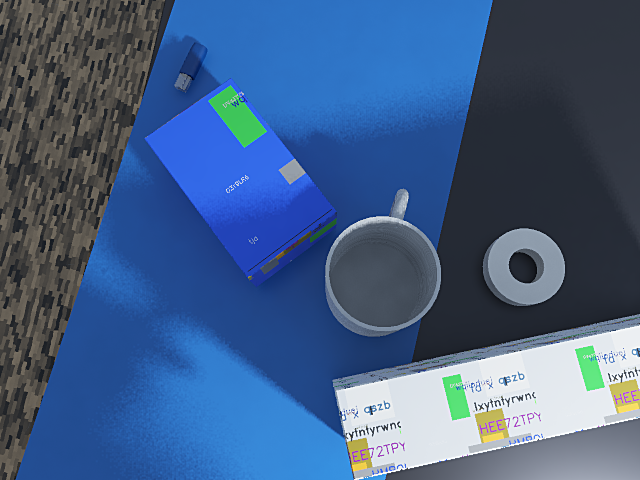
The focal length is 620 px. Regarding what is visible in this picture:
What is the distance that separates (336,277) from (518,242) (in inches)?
6.65

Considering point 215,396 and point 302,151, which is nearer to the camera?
point 215,396

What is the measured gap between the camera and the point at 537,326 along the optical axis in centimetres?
56.4

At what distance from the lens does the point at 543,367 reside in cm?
36.7

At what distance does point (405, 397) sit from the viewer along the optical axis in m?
0.36

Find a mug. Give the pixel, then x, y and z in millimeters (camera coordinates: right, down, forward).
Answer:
(382, 273), at (58, 31, 571)

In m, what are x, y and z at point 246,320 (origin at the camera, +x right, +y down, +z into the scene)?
(-0.068, 0.074, 0.568)

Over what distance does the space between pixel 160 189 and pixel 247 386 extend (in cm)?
20.5

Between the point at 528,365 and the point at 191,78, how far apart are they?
0.42m

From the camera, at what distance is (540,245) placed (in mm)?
560

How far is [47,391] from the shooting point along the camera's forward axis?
55.8 cm

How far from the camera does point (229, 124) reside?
538mm

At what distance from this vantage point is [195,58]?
605mm

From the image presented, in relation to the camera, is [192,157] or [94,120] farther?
[94,120]

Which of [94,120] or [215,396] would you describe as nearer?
[215,396]

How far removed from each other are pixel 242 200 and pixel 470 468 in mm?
308

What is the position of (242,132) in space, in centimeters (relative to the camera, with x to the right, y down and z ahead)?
(-6.8, -9.4, 53.7)

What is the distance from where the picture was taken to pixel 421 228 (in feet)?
1.91
